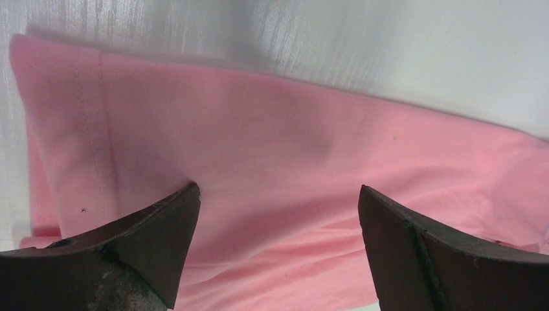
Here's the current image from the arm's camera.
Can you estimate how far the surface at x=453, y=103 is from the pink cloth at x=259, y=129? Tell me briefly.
Best guess: 135 millimeters.
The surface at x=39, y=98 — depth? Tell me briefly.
Roughly 105 millimeters.
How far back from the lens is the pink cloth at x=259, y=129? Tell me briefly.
145 millimeters, roughly.
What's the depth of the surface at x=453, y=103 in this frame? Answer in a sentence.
That's 186 millimeters.
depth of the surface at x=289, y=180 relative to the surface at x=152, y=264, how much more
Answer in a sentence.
It's 75 millimeters deeper.
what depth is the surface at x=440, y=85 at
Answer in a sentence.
It's roughly 173 millimeters from the lens.
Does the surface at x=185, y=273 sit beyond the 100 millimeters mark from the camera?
yes
